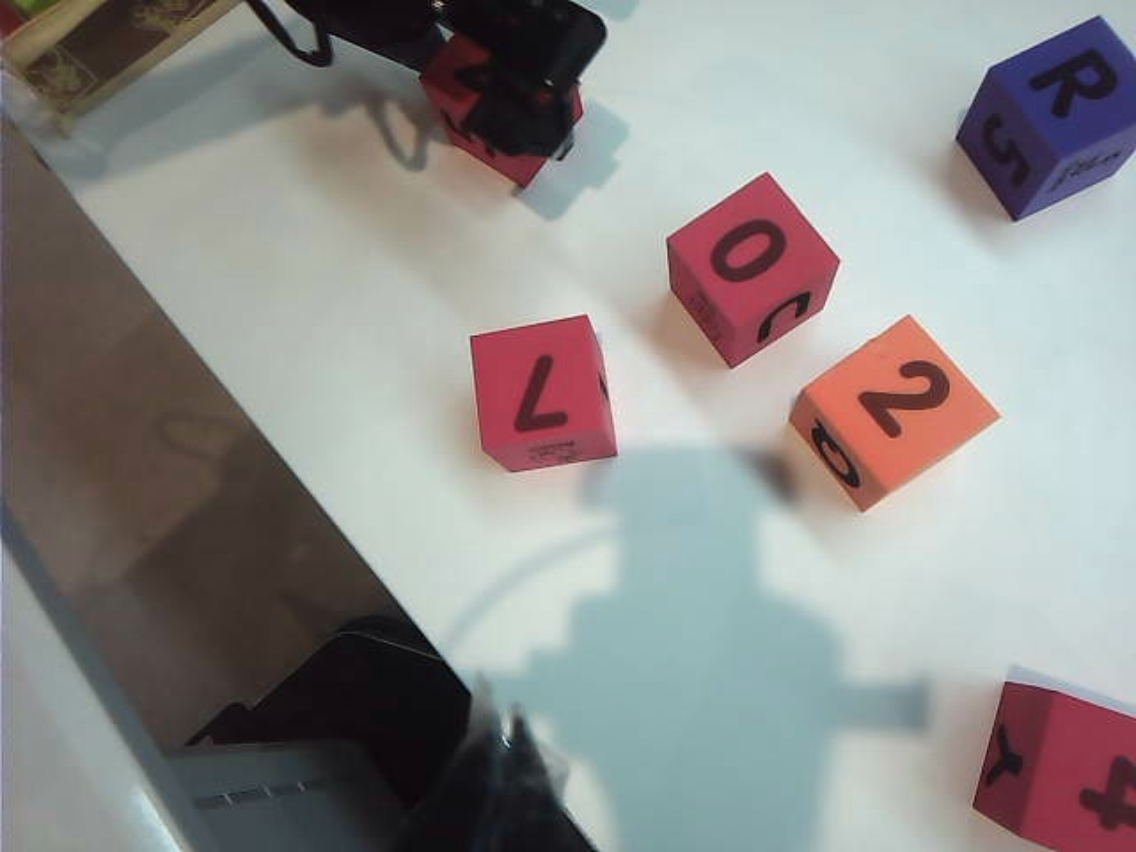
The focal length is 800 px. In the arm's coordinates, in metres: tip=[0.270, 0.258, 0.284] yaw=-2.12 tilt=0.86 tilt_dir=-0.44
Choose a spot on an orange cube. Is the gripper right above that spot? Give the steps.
Orange cube: pixel (891, 409)
Going straight down, the gripper lands at: (642, 691)
Offset right in the image ≈ 0.098 m
Offset up in the image ≈ 0.103 m
Image right, in the arm's axes = (cos(yaw), sin(yaw)) = (cos(-2.12), sin(-2.12)) = (-0.522, -0.853)
Image up, in the arm's axes = (-sin(yaw), cos(yaw)) = (0.853, -0.522)
Move = offset right × image right + offset up × image up = 0.098 × (-0.522, -0.853) + 0.103 × (0.853, -0.522) = (0.037, -0.137) m
Target = tip + move = (0.270, 0.258) + (0.037, -0.137) = (0.307, 0.121) m
Length of the move = √(0.037² + (-0.137)²) = 0.142 m
Lined up (within 0.02 m)? 0.142 ≥ 0.02, so no
